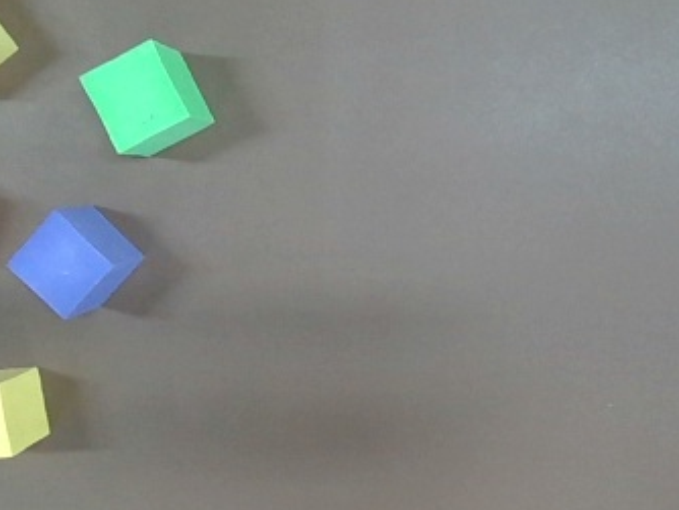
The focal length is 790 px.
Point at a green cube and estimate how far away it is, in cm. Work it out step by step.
Pixel: (147, 100)
Edges: (103, 121), (192, 77)
Size in pixels = sqrt((192 - 103)^2 + (121 - 77)^2) = 99 px
Actual size ≈ 7.3 cm
Distance = focal length * actual size / size in pixels = 790 * 7.3 / 99 = 58.3 cm
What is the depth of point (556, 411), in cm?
65.5
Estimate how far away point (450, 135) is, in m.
0.615
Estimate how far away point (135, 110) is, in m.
0.562
